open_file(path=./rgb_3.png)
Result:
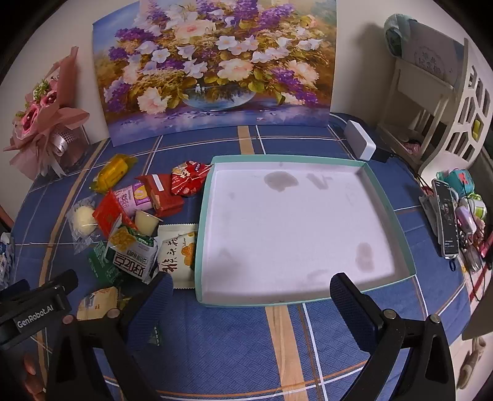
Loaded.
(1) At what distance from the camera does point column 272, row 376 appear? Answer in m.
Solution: Approximately 0.151 m
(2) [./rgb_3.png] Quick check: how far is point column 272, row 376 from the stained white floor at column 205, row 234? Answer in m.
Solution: Approximately 0.195 m
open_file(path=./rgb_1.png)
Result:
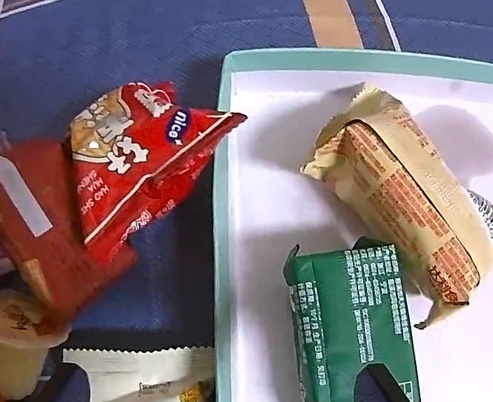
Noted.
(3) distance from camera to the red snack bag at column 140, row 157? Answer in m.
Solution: Approximately 0.150 m
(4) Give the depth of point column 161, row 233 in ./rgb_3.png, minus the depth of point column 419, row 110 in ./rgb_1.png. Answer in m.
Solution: 0.037 m
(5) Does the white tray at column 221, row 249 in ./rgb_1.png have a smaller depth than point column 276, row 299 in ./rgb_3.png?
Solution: Yes
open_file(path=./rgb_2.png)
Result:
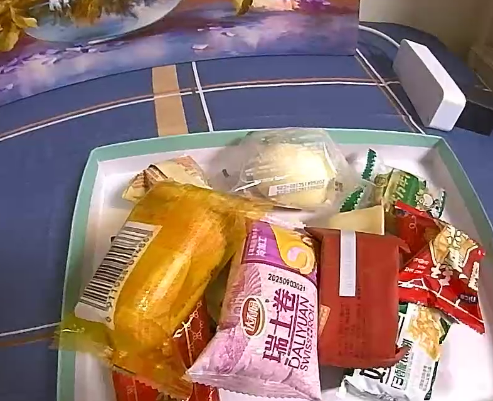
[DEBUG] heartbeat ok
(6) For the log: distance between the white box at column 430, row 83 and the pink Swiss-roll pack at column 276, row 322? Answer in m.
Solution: Approximately 0.315 m
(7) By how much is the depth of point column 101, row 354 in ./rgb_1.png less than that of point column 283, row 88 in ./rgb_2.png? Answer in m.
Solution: 0.233 m
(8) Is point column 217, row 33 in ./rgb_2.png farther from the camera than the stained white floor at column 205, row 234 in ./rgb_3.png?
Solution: Yes
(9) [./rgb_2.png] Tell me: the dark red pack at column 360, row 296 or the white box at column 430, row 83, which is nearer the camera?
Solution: The dark red pack
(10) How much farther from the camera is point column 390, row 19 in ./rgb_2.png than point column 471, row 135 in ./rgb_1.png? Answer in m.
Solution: 0.330 m
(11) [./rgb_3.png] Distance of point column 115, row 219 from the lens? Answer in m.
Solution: Approximately 0.225 m
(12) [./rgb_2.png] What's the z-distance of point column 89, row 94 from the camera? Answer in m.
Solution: Approximately 0.385 m
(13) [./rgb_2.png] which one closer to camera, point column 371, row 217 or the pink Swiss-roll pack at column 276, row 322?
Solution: The pink Swiss-roll pack at column 276, row 322
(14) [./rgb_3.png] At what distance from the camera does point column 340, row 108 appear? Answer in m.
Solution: Approximately 0.498 m
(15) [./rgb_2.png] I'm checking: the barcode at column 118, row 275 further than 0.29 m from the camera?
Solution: No
